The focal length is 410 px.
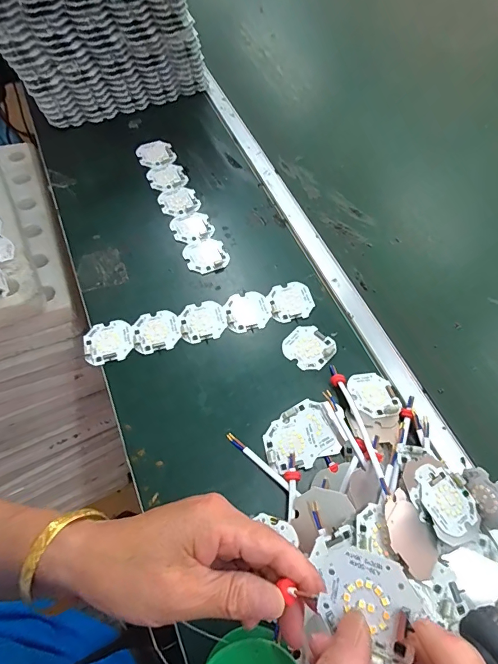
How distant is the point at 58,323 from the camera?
1.870 ft

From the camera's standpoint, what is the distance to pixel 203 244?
48.5cm

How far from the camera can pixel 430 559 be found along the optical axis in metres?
0.289

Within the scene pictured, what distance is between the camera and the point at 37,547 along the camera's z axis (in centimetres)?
22.5

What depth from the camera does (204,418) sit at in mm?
379

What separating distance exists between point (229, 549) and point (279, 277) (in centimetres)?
30.3

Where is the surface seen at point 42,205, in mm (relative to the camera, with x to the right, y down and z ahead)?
(-310, -191, 653)

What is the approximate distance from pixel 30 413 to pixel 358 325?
1.944 feet

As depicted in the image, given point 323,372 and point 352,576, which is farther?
point 323,372

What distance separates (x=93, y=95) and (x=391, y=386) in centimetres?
54.6

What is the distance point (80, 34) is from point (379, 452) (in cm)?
58.6

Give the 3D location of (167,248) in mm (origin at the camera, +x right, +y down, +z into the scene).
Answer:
(-91, -94, 482)

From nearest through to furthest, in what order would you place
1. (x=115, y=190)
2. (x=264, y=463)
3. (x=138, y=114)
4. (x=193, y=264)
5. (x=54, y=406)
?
(x=264, y=463), (x=193, y=264), (x=115, y=190), (x=138, y=114), (x=54, y=406)

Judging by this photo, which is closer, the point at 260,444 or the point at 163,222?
the point at 260,444

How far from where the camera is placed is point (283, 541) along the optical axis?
0.218m

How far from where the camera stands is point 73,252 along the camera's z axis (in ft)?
1.598

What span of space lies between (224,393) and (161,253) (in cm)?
18.8

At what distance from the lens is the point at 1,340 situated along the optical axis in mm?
552

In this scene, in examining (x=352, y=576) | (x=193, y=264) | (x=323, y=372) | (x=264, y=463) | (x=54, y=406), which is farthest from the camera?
(x=54, y=406)

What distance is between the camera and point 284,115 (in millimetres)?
660

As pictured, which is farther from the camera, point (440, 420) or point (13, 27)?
point (13, 27)

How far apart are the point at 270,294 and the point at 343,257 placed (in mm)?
106

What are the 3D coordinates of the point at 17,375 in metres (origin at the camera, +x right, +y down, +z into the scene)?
(-0.337, 0.066, 0.620)
